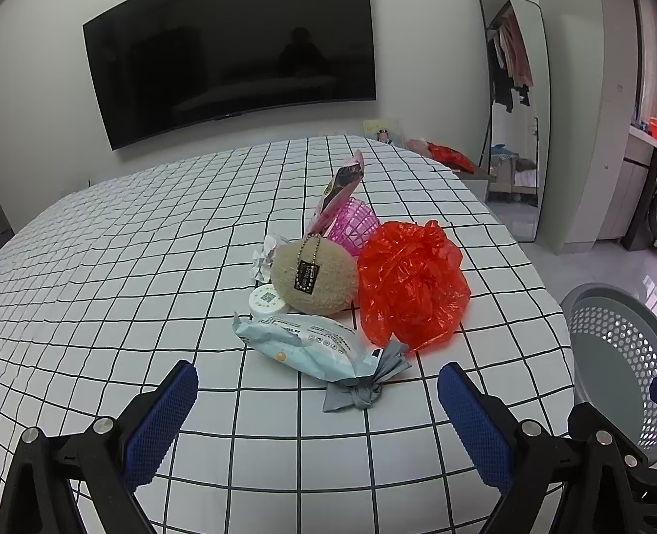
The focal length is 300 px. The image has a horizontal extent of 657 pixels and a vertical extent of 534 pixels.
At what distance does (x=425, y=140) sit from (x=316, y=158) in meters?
1.078

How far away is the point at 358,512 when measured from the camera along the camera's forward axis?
136 mm

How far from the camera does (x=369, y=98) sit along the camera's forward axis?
125.6 centimetres

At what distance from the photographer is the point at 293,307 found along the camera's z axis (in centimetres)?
25.6

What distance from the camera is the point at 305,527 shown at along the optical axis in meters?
0.129

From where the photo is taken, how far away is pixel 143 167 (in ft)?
4.577

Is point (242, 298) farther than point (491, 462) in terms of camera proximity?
Yes

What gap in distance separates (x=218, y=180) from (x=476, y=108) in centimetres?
143.5

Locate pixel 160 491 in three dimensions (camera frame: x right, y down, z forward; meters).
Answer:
(-0.117, 0.156, 0.140)

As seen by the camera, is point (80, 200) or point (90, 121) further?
point (90, 121)

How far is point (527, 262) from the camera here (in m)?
0.299

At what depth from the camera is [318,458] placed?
0.549 feet

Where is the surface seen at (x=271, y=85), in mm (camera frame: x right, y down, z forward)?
(-252, -839, 1181)

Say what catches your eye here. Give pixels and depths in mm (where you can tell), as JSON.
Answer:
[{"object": "black TV", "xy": [230, 46], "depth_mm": 1026}, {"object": "tall mirror", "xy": [514, 114]}, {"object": "light blue wipes packet", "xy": [308, 346], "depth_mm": 183}, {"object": "pink net cup", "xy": [355, 222]}, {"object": "crumpled red plastic bag", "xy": [411, 283], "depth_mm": 196}, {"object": "pink wrapper", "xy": [340, 187], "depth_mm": 271}]

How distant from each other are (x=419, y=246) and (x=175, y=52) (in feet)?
4.845

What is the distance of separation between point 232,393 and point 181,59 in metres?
1.469

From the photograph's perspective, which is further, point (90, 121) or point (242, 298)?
point (90, 121)

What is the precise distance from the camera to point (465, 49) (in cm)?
109.2
